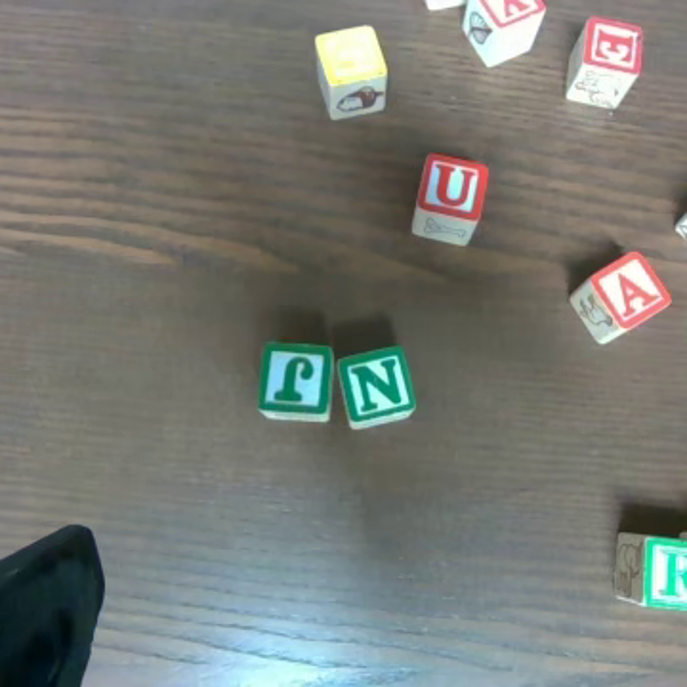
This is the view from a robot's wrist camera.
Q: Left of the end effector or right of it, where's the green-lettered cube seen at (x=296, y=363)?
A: Left.
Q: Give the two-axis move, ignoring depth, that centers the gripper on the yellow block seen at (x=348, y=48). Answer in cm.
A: Left: 3 centimetres and up: 7 centimetres.
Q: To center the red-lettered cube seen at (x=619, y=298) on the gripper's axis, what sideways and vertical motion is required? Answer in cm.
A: Right: 10 centimetres and down: 3 centimetres.
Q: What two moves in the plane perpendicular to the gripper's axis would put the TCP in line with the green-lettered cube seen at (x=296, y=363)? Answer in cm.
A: Left: 4 centimetres and down: 5 centimetres.
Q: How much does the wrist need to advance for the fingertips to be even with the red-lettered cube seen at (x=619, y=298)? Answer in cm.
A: 19 centimetres.
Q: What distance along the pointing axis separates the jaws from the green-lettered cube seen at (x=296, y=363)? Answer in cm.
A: 17 centimetres.
